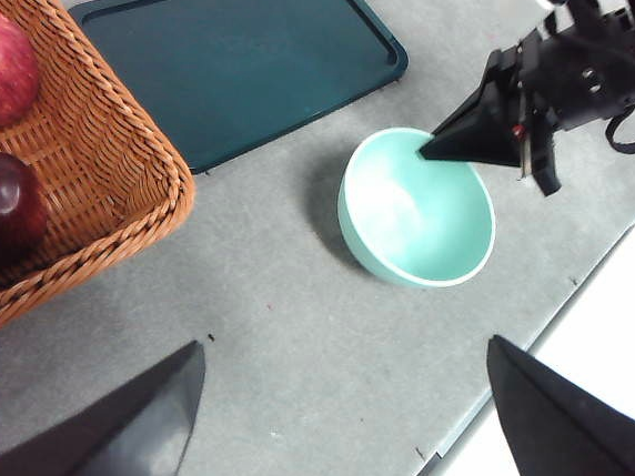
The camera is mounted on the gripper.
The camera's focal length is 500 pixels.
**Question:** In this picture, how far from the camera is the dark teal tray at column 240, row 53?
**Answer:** 42.8 cm from the camera.

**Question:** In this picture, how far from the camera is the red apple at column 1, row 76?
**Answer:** 28.0 cm from the camera.

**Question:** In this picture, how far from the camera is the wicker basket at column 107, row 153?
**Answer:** 31.9 cm from the camera.

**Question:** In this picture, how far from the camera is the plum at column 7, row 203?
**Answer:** 25.6 cm from the camera.

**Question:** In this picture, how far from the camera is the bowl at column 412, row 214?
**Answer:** 41.8 cm from the camera.

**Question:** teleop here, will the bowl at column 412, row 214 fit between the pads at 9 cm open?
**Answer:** No.

